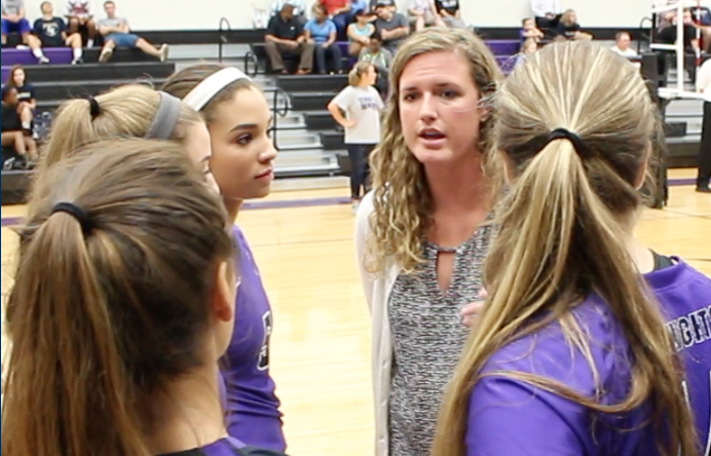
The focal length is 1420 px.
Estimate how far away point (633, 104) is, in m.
2.05
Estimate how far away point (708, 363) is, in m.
2.07
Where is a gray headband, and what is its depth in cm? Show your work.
Position in the image: (164, 117)
Edges: (156, 139), (173, 97)
Size in the image = sqrt((173 - 156)^2 + (139 - 97)^2) = 45 px
Real size ≈ 7.1 cm
Distance from the camera = focal length * real size / size in the image = 1420 * 7.1 / 45 = 224.0 cm
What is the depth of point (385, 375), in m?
2.40
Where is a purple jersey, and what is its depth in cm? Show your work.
Position in the image: (252, 362)
Edges: (235, 226), (256, 446)
Size in the image = sqrt((256 - 235)^2 + (446 - 226)^2) = 221 px
Real size ≈ 36.0 cm
Distance from the camera = focal length * real size / size in the image = 1420 * 36.0 / 221 = 231.3 cm
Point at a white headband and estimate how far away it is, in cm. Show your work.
Position in the image: (213, 86)
Edges: (185, 103), (238, 70)
Size in the image = sqrt((238 - 185)^2 + (103 - 70)^2) = 62 px
Real size ≈ 10.5 cm
Distance from the camera = focal length * real size / size in the image = 1420 * 10.5 / 62 = 240.5 cm
